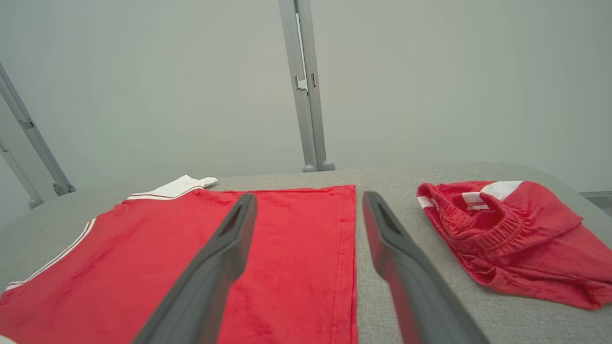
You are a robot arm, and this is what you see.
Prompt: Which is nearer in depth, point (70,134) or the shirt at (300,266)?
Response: Pretty sure it's the shirt at (300,266).

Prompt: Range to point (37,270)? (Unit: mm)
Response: The depth is 338 millimetres.

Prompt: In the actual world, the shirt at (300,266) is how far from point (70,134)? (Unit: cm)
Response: Somewhere around 102 centimetres.

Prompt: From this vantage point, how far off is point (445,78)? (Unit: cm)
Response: Point (445,78) sits about 67 centimetres away.

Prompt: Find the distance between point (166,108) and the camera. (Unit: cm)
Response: Close to 78 centimetres.

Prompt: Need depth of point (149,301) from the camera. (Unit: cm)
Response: Maybe 27 centimetres.

